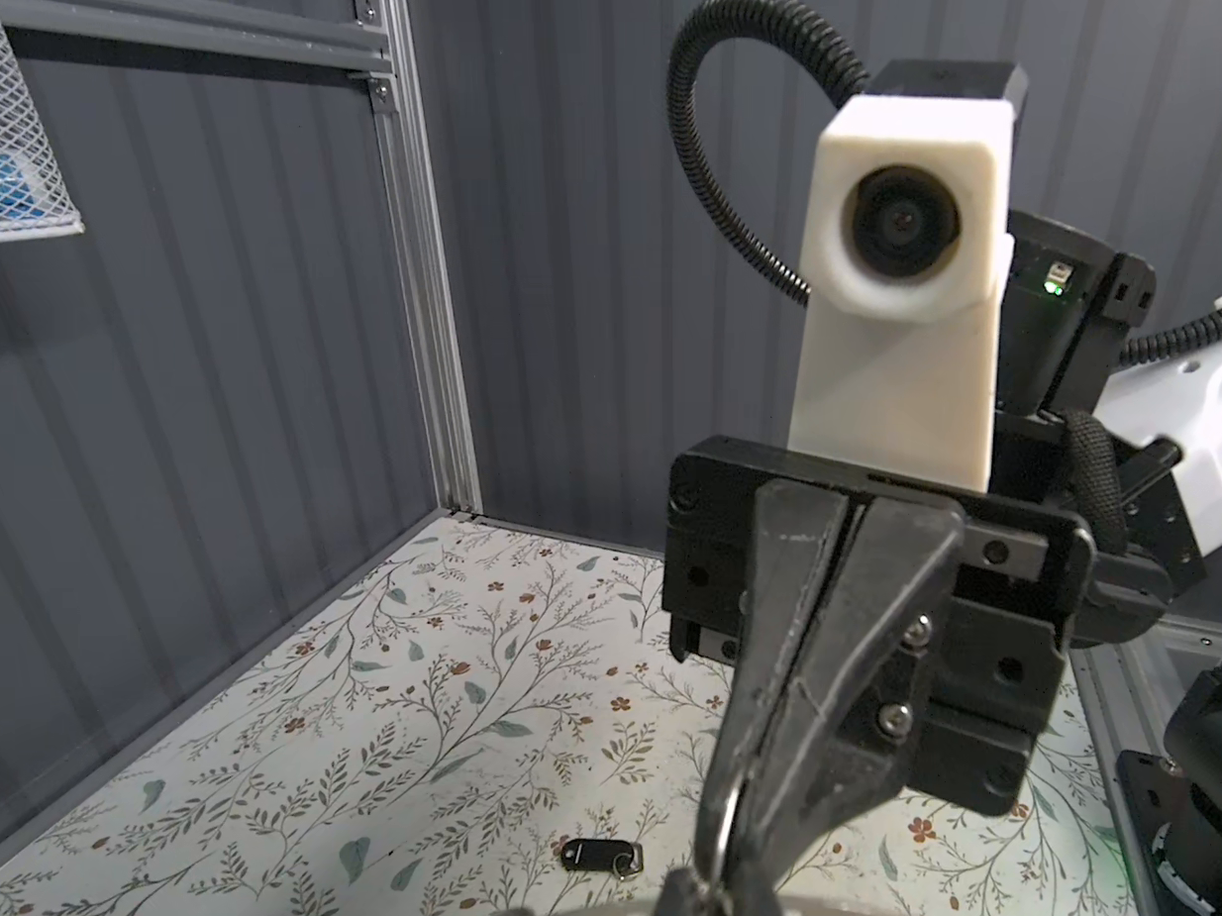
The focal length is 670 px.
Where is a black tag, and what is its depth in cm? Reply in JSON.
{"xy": [616, 857], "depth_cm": 43.9}
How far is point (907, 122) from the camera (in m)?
0.119
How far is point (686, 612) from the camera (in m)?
0.191
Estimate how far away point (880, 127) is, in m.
0.120
